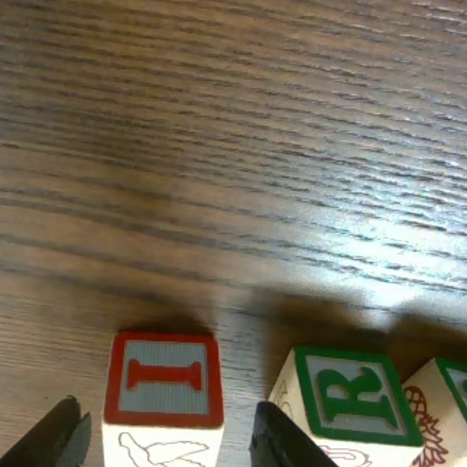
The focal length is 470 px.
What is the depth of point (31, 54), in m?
0.087
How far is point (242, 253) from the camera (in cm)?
11.5
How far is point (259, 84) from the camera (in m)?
0.090
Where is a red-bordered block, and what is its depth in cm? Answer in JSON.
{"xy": [164, 370], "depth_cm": 12.2}
